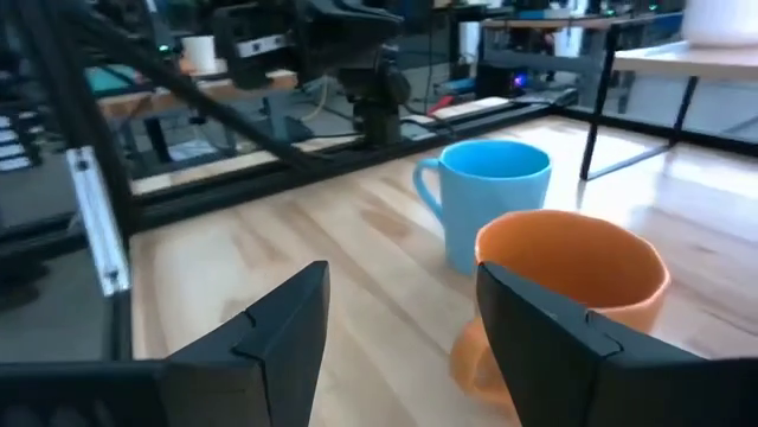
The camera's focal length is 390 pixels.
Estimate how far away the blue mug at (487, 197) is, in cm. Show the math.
Real size ≈ 9.3 cm
Endpoints: (439, 219), (550, 170)
Size in the image = √((550 - 439)² + (219 - 170)²) = 121 px
Distance from the camera = focal length · real size / size in the image = 390 · 9.3 / 121 = 30.0 cm
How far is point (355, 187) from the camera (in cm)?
49.9
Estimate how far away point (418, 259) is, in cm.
35.2
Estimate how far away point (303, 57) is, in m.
0.31
